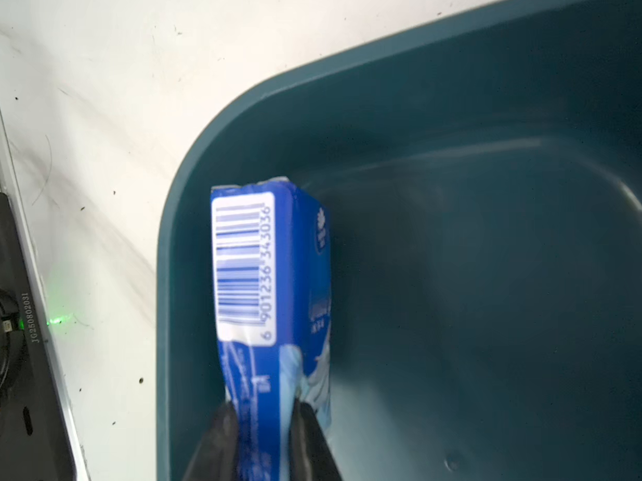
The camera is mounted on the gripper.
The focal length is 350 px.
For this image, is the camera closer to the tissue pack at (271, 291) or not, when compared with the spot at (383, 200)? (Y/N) Y
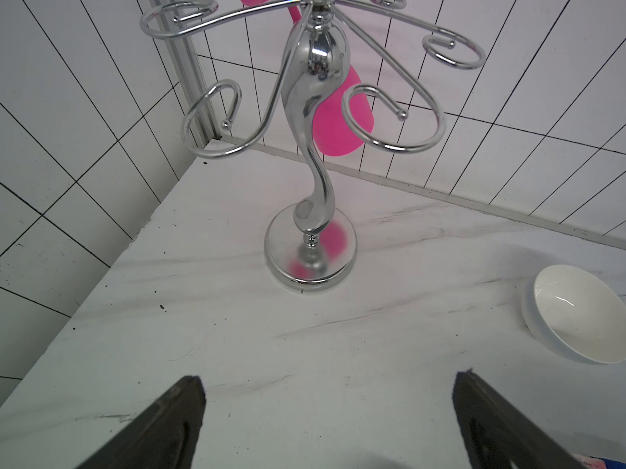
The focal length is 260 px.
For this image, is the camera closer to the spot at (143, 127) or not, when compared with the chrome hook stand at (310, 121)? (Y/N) N
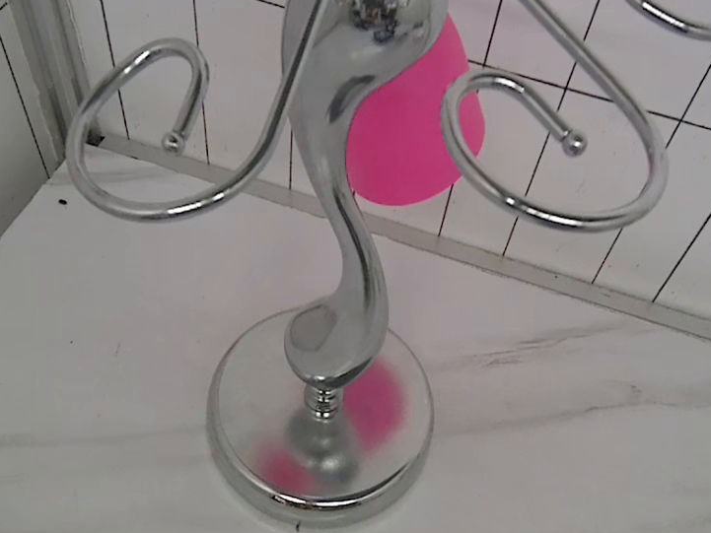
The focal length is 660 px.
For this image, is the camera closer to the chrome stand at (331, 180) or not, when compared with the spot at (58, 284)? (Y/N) Y
